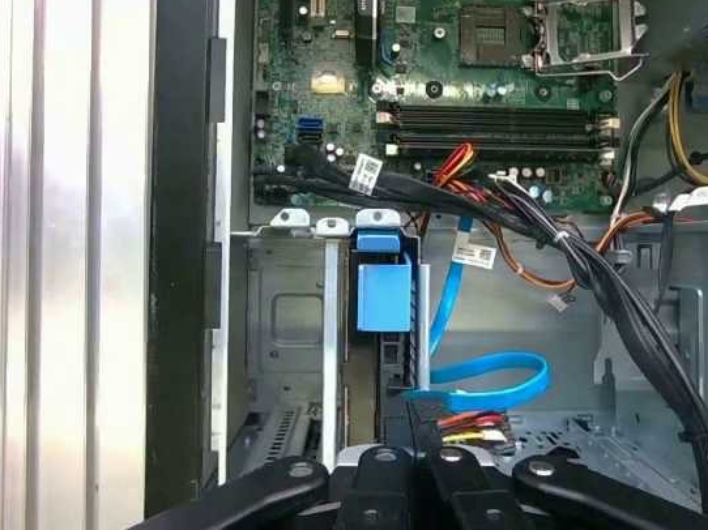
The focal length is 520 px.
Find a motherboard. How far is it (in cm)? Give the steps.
Position in the image: (400, 26)
Endpoints: (256, 57), (600, 57)
Span in the image = 600 - 256 = 344 px
Real span ~ 22.4 cm
Distance from the camera = focal length * real span / span in the image = 520 * 22.4 / 344 = 33.9 cm
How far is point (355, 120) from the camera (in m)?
0.346
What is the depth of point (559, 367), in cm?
36.2
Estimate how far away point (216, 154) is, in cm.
19.1
